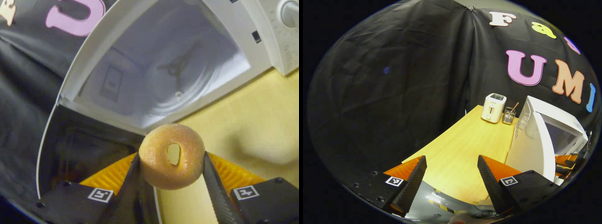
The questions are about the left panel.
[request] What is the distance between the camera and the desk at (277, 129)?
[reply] About 6.0in.
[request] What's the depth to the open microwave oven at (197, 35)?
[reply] About 10.5in.
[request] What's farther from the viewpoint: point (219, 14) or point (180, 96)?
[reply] Point (180, 96).
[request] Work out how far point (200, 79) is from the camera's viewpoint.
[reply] About 10.0in.
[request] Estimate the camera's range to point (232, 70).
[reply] About 8.0in.
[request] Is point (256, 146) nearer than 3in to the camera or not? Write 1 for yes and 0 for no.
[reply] 0
